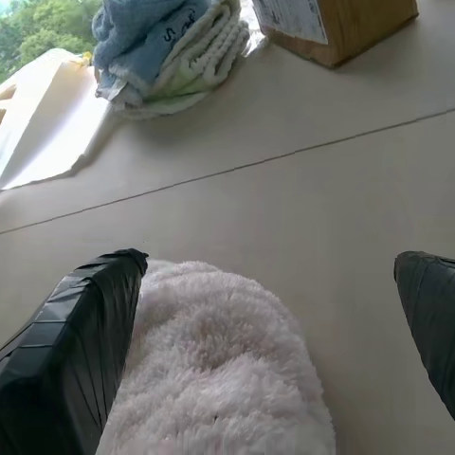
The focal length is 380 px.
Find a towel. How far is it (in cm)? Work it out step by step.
Position in the image: (199, 62)
Edge pixels: (138, 118), (240, 20)
Size in the image = sqrt((240 - 138)^2 + (118 - 20)^2) = 141 px
Real size: about 14.2 cm
Depth = focal length * real size / size in the image = 380 * 14.2 / 141 = 38.3 cm
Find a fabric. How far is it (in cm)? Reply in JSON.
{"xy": [220, 379], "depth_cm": 10.4}
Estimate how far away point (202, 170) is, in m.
0.29
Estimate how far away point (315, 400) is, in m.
0.11
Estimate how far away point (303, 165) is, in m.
0.23
